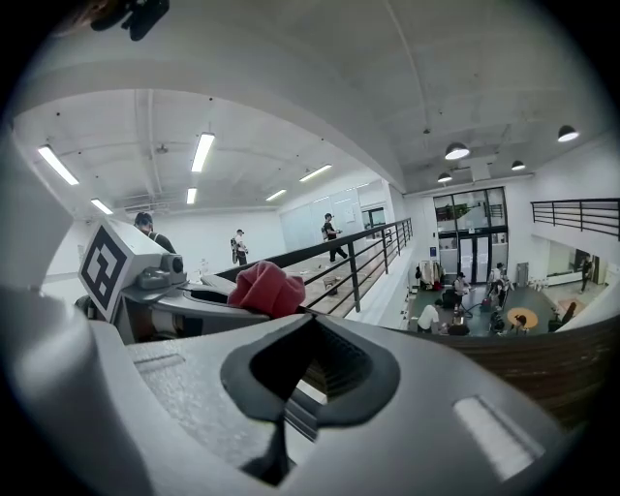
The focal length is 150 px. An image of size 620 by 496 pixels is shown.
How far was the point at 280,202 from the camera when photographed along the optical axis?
22.536 ft

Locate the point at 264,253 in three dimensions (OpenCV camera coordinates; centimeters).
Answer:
(-239.8, 50.5, 663.7)

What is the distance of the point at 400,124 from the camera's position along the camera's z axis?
110.39 inches

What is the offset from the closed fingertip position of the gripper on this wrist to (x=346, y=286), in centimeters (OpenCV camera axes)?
(56.7, 74.9, 247.5)

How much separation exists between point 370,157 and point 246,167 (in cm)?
385.5

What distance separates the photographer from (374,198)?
20.749ft

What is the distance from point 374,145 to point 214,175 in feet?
15.567

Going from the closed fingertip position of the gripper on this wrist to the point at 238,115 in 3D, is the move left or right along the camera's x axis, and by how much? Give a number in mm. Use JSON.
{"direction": "left", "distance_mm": 1472}

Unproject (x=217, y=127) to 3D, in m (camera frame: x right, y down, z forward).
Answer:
(-1.990, -2.335, 2.157)

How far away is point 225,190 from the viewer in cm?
522.9

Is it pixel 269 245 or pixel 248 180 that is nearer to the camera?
pixel 248 180

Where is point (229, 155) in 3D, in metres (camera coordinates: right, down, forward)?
(-2.325, -2.340, 3.232)

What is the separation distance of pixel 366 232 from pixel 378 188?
209.58 inches

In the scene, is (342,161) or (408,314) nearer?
(408,314)

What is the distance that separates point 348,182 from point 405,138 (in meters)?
2.289

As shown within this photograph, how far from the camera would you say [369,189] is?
249.05 inches

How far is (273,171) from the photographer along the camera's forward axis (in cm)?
492.0

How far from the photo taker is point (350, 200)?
471.7 cm

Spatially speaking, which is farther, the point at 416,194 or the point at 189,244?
the point at 416,194

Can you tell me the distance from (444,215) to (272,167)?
7379mm

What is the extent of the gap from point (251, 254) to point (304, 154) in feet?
15.162

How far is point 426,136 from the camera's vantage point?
311.0 centimetres

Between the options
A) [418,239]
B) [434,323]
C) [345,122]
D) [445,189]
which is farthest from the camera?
[418,239]

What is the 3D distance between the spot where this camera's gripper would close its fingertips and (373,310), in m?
1.682

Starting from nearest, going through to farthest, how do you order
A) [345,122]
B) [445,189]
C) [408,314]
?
1. [345,122]
2. [408,314]
3. [445,189]

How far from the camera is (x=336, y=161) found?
4725 millimetres

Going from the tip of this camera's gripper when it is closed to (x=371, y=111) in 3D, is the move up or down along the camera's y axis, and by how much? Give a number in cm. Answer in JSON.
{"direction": "up", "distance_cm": 294.4}
